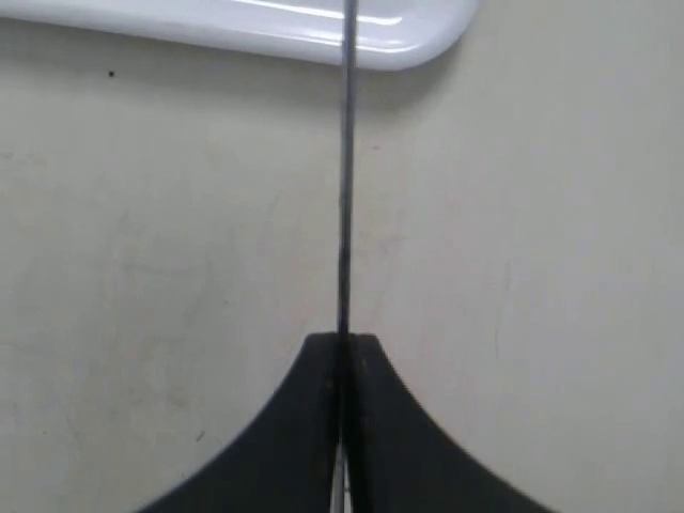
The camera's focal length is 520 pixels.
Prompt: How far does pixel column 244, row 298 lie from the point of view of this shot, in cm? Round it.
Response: 19

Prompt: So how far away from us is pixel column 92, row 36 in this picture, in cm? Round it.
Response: 17

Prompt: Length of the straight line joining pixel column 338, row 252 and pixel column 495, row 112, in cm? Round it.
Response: 8

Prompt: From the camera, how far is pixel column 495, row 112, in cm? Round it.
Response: 19

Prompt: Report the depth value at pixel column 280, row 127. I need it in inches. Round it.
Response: 7

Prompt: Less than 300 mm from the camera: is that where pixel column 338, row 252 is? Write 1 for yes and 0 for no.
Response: 1

